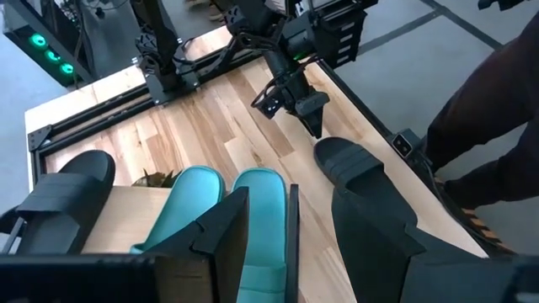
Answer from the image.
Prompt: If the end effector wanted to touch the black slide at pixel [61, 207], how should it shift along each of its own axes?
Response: 30.1 centimeters left, 14.1 centimeters down, 22.6 centimeters forward.

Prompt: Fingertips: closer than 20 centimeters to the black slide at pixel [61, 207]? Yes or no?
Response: No.

